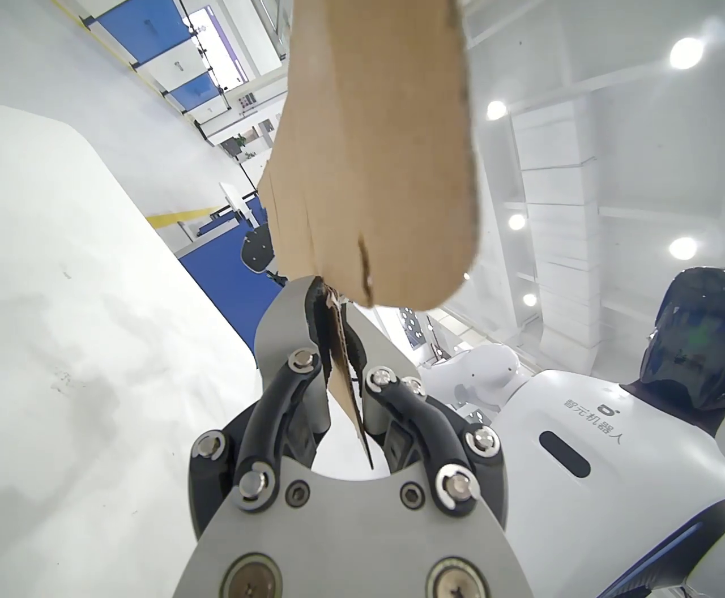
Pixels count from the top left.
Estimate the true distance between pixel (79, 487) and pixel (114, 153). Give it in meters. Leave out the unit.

3.034

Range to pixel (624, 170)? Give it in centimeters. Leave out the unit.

533.2

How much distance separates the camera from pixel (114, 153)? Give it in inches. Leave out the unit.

84.7

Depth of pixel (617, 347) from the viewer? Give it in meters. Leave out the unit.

6.938

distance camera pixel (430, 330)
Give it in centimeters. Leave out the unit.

893.3

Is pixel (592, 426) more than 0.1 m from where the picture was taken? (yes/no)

Yes

